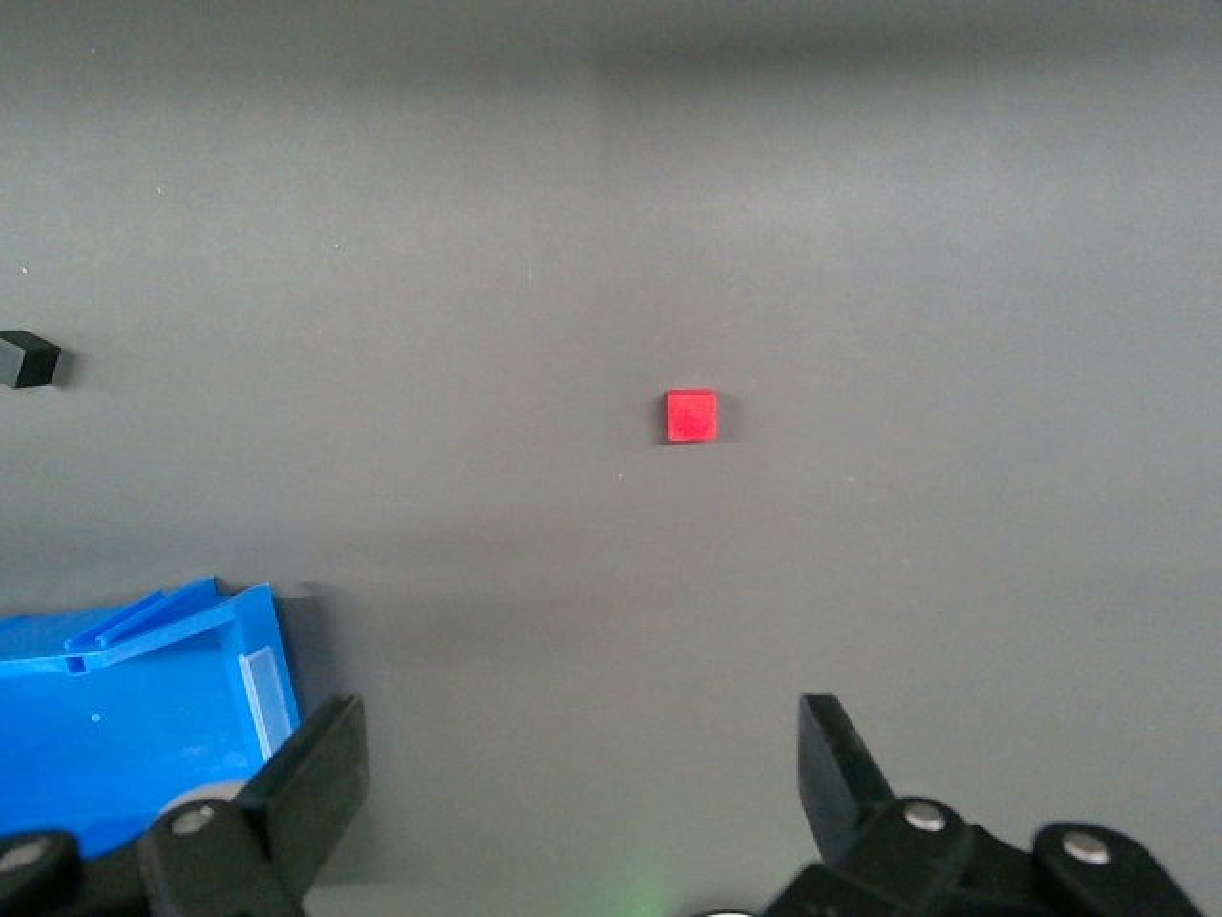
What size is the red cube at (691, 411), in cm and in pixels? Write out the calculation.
True size ≈ 4.2 cm
Opposite edges: (691, 388), (691, 442)
Size in pixels = 442 - 388 = 54 px
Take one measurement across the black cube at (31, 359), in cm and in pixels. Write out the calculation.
True size ≈ 4.4 cm
Opposite edges: (31, 333), (31, 386)
Size in pixels = 386 - 333 = 53 px
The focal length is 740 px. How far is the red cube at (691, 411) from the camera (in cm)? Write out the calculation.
Distance from the camera = focal length × true size / size in pixels = 740 × 4.2 / 54 = 57.6 cm
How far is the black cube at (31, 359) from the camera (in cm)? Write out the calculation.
Distance from the camera = focal length × true size / size in pixels = 740 × 4.4 / 53 = 61.4 cm
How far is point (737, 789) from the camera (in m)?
0.672
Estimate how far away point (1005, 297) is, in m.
0.572
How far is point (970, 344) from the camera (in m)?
0.581
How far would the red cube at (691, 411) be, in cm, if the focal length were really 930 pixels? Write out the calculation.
Distance from the camera = focal length × true size / size in pixels = 930 × 4.2 / 54 = 72.3 cm
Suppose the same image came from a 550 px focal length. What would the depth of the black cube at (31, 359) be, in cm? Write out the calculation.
Distance from the camera = focal length × true size / size in pixels = 550 × 4.4 / 53 = 45.7 cm
